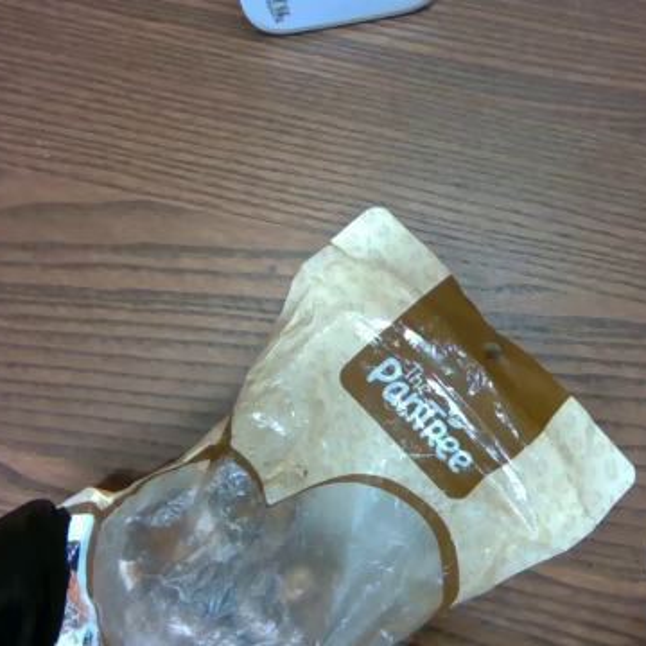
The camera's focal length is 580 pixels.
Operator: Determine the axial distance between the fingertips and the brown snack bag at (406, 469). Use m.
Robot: 0.109 m
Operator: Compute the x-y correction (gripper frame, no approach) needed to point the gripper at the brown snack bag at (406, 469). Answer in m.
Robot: right by 0.011 m, down by 0.074 m
